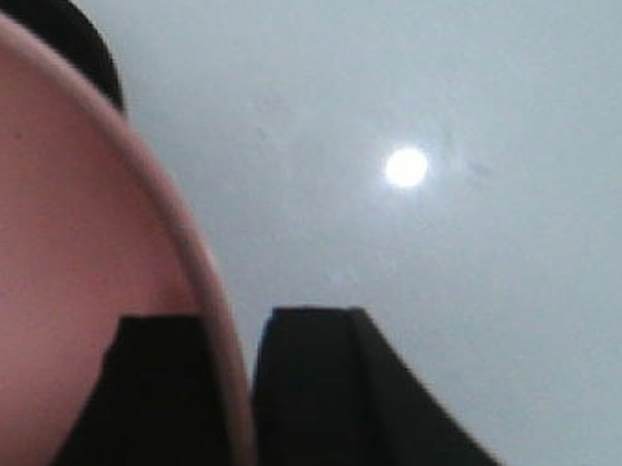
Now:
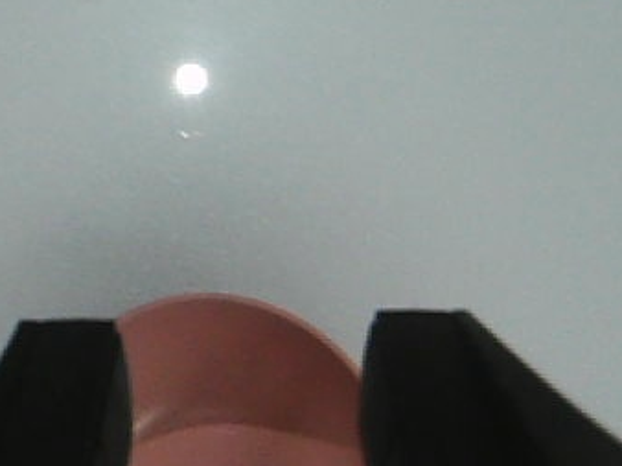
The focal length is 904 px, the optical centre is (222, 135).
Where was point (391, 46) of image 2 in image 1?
out of view
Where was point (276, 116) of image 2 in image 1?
out of view
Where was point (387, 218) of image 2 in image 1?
out of view
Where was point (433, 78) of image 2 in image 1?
out of view
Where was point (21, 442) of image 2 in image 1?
on the gripper
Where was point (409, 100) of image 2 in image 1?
out of view
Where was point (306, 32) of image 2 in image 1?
out of view
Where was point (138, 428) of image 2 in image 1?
out of view
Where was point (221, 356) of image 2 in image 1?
out of view
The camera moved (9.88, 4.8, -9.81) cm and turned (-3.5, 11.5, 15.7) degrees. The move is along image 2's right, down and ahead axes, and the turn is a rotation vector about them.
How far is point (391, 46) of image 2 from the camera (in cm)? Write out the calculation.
In image 1: out of view, so can't triangulate
Depth by eye ≈ 45.4 cm
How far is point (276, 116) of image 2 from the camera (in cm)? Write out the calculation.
In image 1: out of view, so can't triangulate
Depth by eye ≈ 43.6 cm
